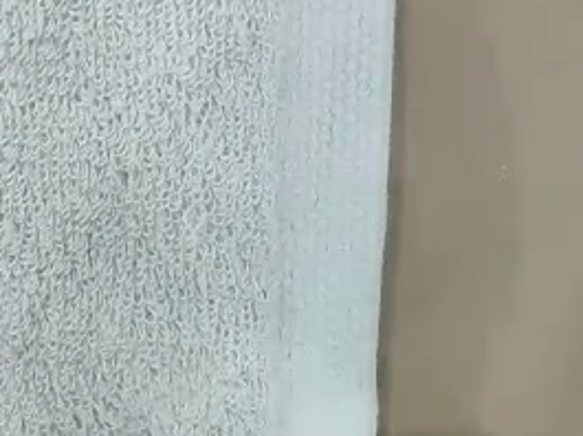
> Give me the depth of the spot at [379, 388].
Estimated at 13.8cm.
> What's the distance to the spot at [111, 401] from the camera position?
I'd estimate 13.3cm.
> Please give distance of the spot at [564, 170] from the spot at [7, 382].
Roughly 10.3cm.
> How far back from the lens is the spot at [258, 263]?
About 13.1cm.
